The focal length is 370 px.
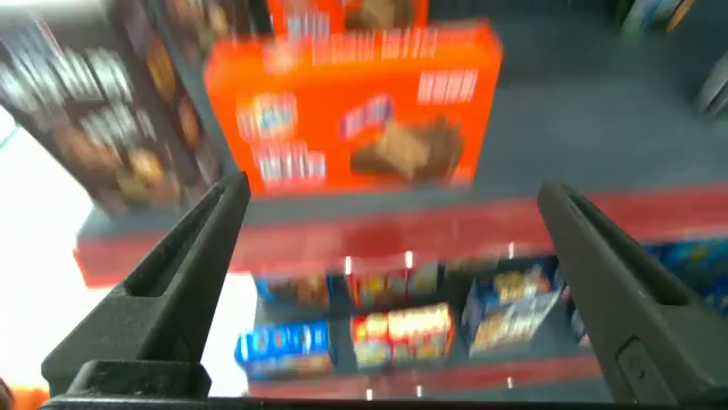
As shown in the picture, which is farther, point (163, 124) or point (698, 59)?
point (698, 59)

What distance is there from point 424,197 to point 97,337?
0.766ft

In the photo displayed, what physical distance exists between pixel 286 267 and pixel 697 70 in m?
0.438

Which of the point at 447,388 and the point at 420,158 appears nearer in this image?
the point at 420,158

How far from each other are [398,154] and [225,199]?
16.7 cm

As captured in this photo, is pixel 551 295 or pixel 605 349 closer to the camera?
pixel 605 349

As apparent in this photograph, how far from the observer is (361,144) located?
249 mm

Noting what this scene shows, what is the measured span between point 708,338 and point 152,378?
10.2cm

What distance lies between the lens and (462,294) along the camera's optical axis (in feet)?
2.134

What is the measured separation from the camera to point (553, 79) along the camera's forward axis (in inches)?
14.44

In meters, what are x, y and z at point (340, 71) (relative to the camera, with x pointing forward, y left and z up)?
(0.208, 0.013, 0.077)

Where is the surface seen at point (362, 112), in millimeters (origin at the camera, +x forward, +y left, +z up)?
(228, 1, 59)

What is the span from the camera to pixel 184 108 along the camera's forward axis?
243 mm

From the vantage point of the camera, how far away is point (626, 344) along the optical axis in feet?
0.267

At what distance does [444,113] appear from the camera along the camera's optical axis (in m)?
0.231

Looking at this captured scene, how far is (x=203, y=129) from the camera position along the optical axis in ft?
0.899

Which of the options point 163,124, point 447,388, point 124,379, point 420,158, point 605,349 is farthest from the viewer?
point 447,388

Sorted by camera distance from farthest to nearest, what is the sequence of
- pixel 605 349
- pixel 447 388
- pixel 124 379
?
pixel 447 388 → pixel 605 349 → pixel 124 379

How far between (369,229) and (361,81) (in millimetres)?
106

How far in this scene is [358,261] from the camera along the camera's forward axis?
28.1 cm

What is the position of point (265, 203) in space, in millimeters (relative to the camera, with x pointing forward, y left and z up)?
(282, 74, 4)

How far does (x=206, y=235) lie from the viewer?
94 millimetres

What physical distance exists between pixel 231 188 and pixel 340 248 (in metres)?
0.169
